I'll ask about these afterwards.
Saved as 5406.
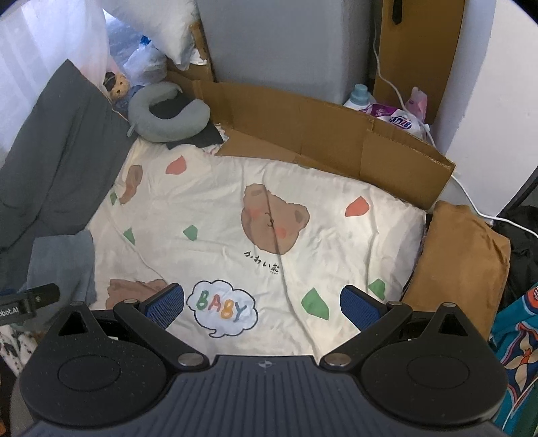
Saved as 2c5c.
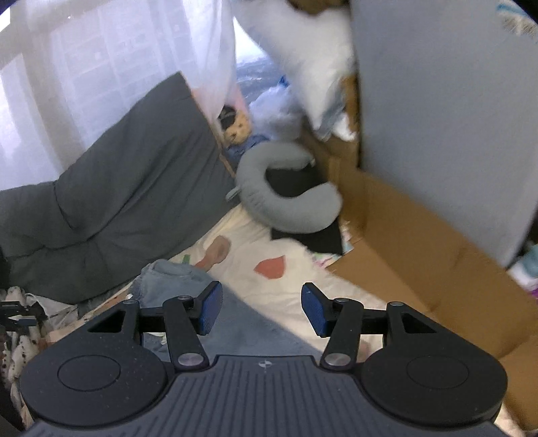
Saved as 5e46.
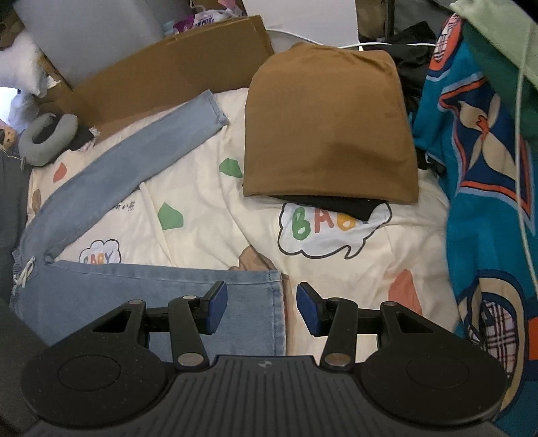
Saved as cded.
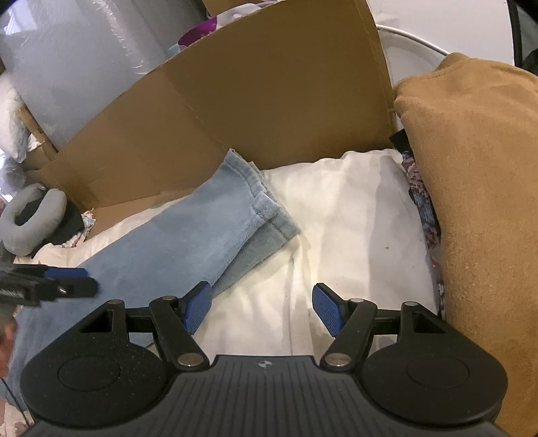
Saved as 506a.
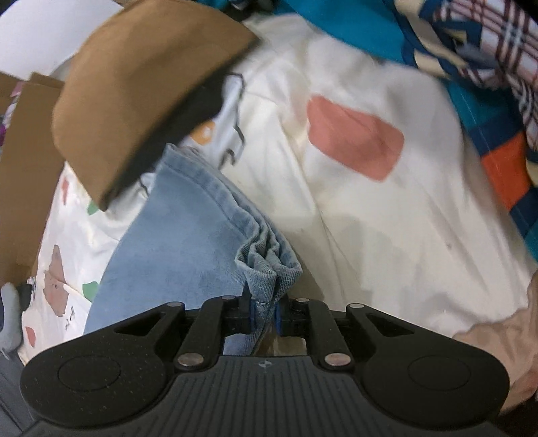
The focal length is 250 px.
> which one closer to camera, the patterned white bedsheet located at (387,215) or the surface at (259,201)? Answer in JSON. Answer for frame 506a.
{"estimate": "patterned white bedsheet located at (387,215)"}
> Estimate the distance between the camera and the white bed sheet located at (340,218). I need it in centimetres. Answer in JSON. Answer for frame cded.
{"estimate_cm": 22.4}
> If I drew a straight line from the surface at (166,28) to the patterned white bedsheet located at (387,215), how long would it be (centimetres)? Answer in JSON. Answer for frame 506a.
{"estimate_cm": 29.8}
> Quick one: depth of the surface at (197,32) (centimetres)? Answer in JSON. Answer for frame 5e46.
{"estimate_cm": 44.4}
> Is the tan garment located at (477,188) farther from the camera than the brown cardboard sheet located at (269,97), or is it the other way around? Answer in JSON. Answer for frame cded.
{"estimate": "brown cardboard sheet"}
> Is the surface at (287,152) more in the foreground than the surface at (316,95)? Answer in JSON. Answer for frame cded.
{"estimate": false}
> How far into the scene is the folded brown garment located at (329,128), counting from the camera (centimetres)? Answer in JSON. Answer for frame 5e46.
{"estimate_cm": 33.7}
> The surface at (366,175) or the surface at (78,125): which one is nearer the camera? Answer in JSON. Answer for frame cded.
{"estimate": "surface at (366,175)"}
